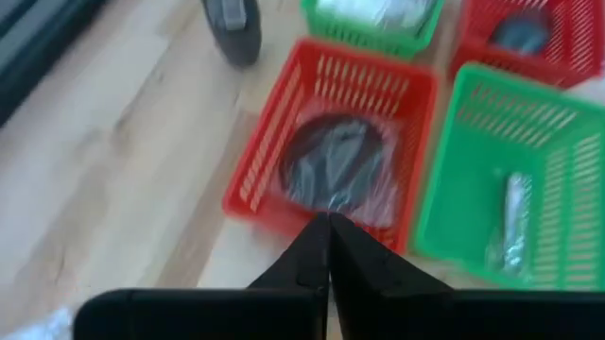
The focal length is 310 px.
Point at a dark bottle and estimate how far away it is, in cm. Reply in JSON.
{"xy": [236, 23], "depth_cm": 24.9}
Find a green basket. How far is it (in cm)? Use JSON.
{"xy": [520, 128], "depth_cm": 25.8}
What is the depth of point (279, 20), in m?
0.328
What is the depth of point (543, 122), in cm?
24.5
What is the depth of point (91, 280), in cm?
22.7
